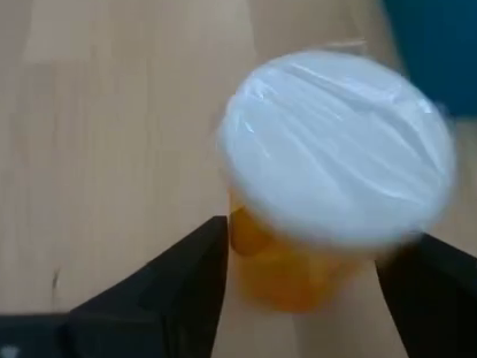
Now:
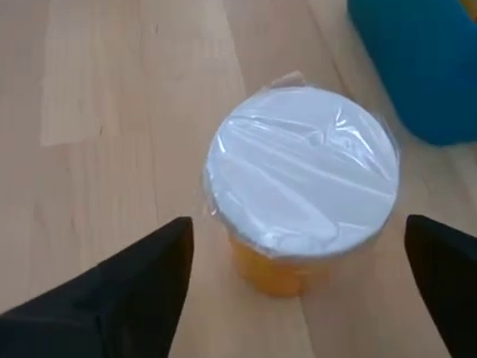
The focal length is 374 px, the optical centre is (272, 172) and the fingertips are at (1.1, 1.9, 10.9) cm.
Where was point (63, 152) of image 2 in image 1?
[50, 72]
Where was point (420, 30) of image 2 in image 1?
out of view
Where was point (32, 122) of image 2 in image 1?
[18, 35]
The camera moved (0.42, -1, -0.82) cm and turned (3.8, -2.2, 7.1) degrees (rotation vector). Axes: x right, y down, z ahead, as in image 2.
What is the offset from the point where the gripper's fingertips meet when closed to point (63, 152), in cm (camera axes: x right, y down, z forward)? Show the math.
Match in image 1: (50, 72)
Lens distortion: small
Corrected for the turn = (50, 72) rotated by (-3.8, 2.2, -7.1) degrees = (63, 126)
Disparity in y = 126 - 152 = -26 px
Pixels from centre = 126 - 172 = -46 px
Depth = (focal length × move down - pixels from centre × move ahead) / disparity = (374 × (-1) - (-46) × (-0.82)) / (-26) = (-374 - 37.72) / (-26) = -411.72 / (-26) = 15.8 cm
Right of the camera = (x - centre x) × depth / focal length = (63 - 272) × 15.8 / 374 = -8.8 cm
Down from the camera = (y - centre y) × depth / focal length = (152 - 172) × 15.8 / 374 = -0.8 cm
Offset = (right, down, depth) - fingertips = (-8.8, -0.8, 15.8) - (1.1, 1.9, 10.9) = (-9.9, -2.7, 4.9) cm
Would closing now pinch that exact spot? no
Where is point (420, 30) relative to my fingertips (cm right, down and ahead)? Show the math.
Match in image 1: out of view, so can't triangulate
Estimated depth ≈ 14.8 cm
Right of the camera = (x - centre x) × depth / focal length = (420 - 272) × 14.8 / 374 = 5.9 cm
Down from the camera = (y - centre y) × depth / focal length = (30 - 172) × 14.8 / 374 = -5.6 cm
Offset = (right, down, depth) - fingertips = (5.9, -5.6, 14.8) - (1.1, 1.9, 10.9) = (4.8, -7.5, 3.9) cm
Would closing now pinch that exact spot? no
